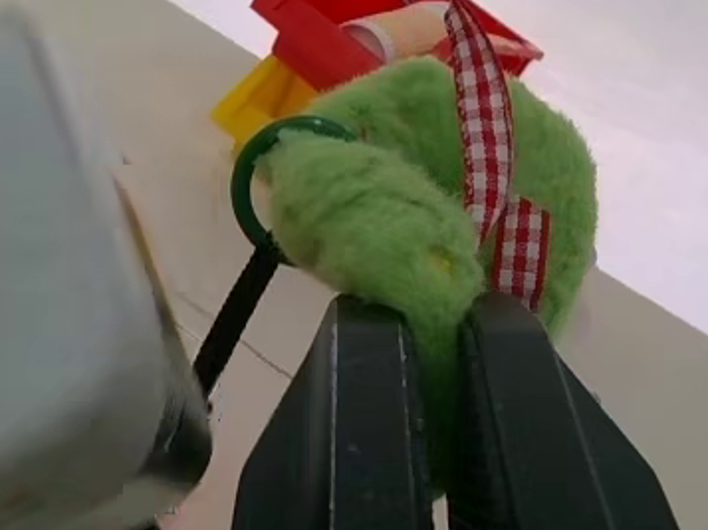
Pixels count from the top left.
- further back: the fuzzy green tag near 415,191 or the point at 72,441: the fuzzy green tag near 415,191
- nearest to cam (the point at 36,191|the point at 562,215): the point at 36,191
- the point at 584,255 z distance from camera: 115 mm
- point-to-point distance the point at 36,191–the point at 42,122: 8 mm
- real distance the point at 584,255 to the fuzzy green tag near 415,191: 35 mm
